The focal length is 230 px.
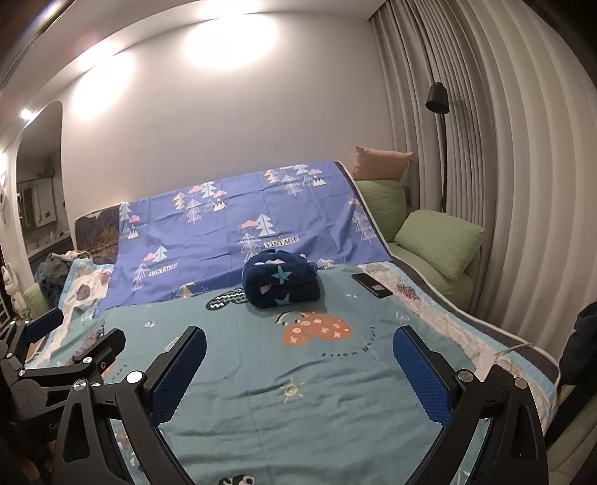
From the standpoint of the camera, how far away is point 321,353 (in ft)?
1.273

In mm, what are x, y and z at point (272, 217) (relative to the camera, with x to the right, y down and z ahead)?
(-142, -226, 1152)

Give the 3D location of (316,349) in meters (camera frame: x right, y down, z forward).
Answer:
(0.030, 0.161, 0.401)

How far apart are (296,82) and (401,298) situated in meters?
1.485

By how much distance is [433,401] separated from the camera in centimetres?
6.6

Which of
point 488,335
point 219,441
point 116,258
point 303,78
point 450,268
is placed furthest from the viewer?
point 303,78

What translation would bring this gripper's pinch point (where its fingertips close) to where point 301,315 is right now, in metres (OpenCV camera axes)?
(0.003, 0.087, 0.397)

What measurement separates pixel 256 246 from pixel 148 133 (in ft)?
3.764

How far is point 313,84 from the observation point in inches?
48.78

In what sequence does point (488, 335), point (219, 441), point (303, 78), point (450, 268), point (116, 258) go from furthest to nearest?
point (303, 78), point (116, 258), point (450, 268), point (488, 335), point (219, 441)

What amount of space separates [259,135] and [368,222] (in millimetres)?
867

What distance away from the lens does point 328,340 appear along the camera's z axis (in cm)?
42.8

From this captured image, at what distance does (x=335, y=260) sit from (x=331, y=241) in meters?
0.130

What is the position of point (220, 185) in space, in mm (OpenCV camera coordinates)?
(-474, -453, 1267)

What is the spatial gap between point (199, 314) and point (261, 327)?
192 mm

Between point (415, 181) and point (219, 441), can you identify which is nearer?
point (219, 441)

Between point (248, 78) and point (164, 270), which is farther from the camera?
point (248, 78)

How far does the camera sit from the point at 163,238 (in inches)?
43.07

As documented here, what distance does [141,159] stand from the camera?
1152 mm

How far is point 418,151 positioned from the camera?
1.240 m

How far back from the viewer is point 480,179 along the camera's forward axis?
81.5 centimetres

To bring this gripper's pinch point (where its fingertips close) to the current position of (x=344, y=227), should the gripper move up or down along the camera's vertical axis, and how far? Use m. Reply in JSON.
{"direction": "up", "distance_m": 0.210}

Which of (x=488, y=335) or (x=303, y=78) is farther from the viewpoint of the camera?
(x=303, y=78)

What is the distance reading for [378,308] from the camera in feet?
1.853

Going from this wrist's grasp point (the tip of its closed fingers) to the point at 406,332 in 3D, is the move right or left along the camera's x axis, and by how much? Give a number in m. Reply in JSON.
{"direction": "right", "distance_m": 0.051}

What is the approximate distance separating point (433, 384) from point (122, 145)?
1841 millimetres

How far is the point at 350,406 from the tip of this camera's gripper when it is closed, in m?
0.235
